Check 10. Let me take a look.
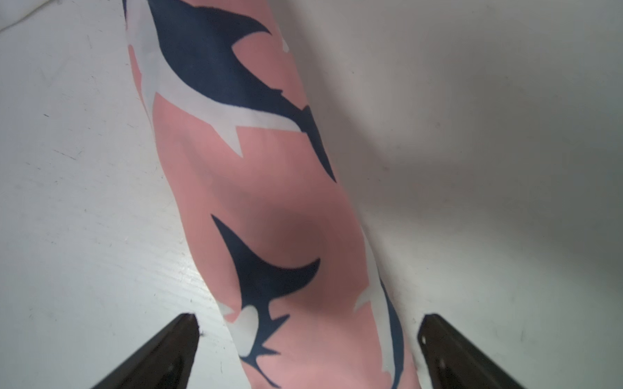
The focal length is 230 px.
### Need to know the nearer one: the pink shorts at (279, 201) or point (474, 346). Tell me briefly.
The nearer one is point (474, 346).

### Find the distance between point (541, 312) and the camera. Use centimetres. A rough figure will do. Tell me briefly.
Depth: 19 centimeters.

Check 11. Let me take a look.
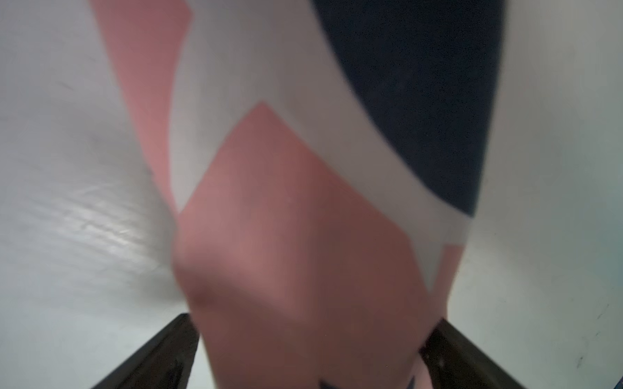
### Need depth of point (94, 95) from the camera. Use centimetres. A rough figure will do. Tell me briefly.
It's about 7 centimeters away.

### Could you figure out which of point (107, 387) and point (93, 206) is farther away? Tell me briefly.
Farther: point (93, 206)

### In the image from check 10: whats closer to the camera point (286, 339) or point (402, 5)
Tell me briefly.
I'd say point (286, 339).

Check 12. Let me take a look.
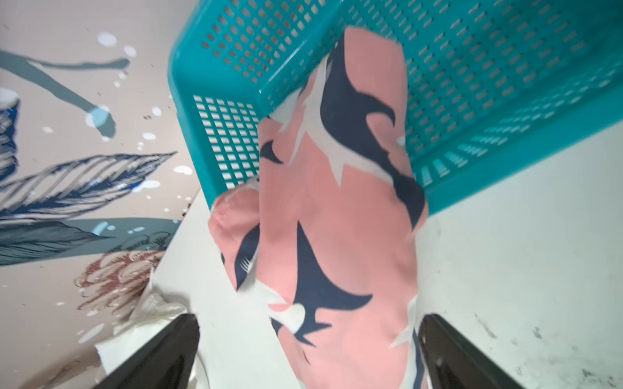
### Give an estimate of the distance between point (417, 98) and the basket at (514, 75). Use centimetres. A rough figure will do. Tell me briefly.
I get 7 centimeters.

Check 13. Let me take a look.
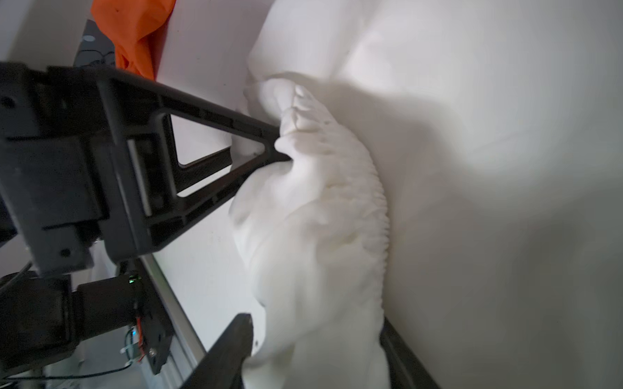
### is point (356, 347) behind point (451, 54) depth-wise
Nope.

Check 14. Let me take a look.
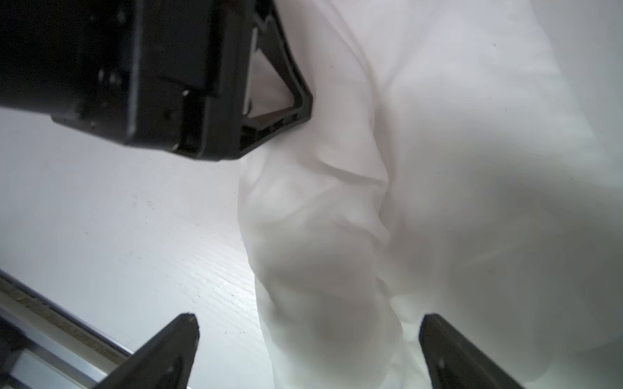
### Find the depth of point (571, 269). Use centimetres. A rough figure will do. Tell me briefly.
That's 19 centimeters.

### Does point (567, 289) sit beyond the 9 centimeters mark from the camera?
Yep.

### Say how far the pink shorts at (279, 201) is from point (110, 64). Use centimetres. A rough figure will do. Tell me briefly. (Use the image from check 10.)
roughly 16 centimeters

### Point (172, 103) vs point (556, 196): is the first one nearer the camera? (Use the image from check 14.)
Yep.

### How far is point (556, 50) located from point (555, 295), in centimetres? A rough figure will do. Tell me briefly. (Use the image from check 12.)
Looks like 17 centimeters.

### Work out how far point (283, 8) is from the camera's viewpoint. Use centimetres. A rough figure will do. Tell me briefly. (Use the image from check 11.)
9 centimeters, roughly.

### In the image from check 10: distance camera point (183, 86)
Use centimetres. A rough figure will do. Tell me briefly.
Point (183, 86) sits about 10 centimeters away.

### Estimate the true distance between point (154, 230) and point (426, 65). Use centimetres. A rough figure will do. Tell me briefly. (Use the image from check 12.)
I'd say 49 centimeters.

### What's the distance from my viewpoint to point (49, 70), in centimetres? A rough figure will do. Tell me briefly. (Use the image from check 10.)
It's about 15 centimeters away.

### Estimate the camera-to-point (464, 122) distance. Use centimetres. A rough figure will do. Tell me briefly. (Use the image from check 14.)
Depth: 20 centimeters.

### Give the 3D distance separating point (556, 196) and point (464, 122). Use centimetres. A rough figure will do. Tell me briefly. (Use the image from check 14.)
Straight line: 9 centimeters.

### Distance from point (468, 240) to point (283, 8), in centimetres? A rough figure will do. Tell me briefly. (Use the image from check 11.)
16 centimeters

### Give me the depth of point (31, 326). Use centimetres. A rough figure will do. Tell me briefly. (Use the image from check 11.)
The camera is 9 centimeters from point (31, 326).

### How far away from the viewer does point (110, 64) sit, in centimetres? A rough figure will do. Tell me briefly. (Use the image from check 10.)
It's roughly 16 centimeters from the lens.

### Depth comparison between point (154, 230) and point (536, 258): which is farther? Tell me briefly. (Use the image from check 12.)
Point (154, 230), I'd say.

